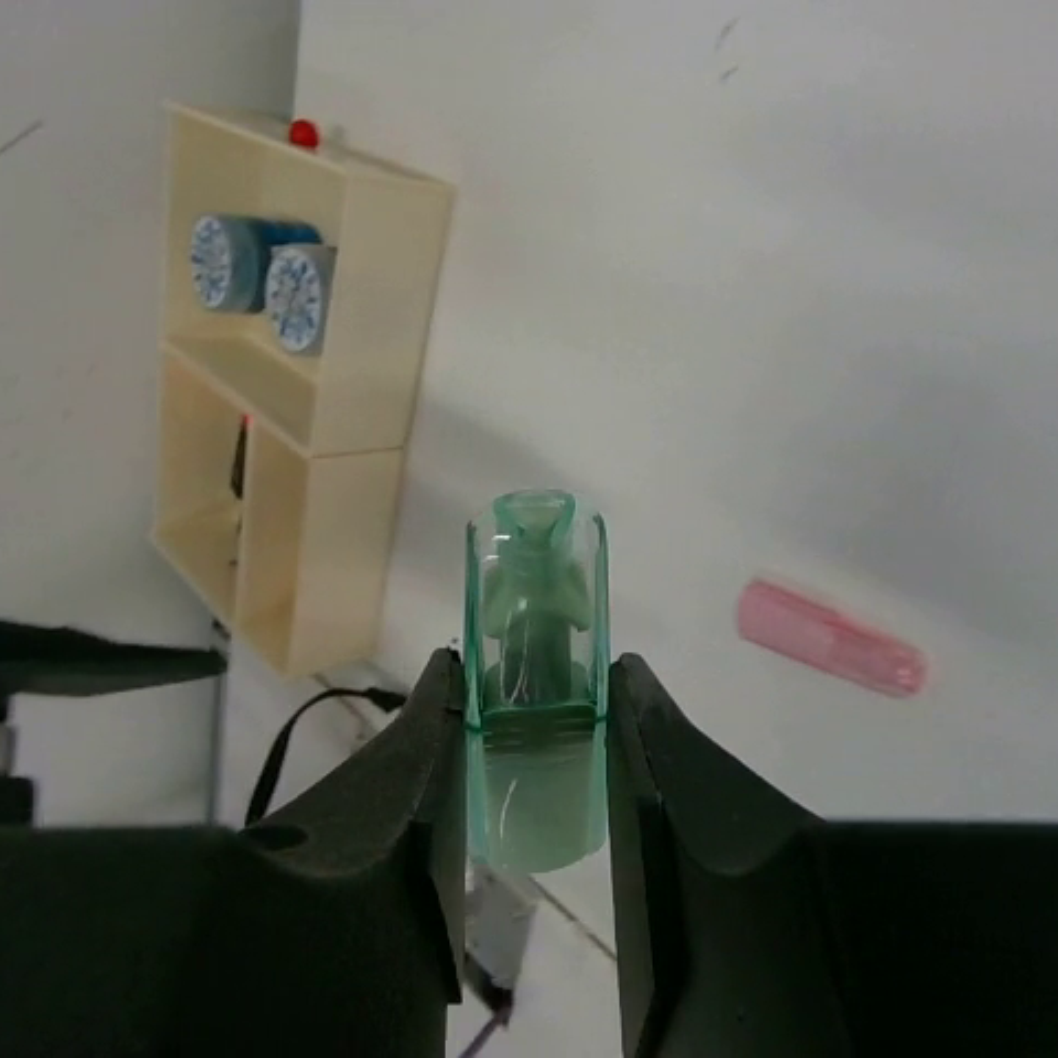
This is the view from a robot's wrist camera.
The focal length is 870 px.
the pink stub, width around 0.025 m
How far from the camera would you say the pink stub is? around 0.383 m
Whats the length of the pink stub around 0.085 m
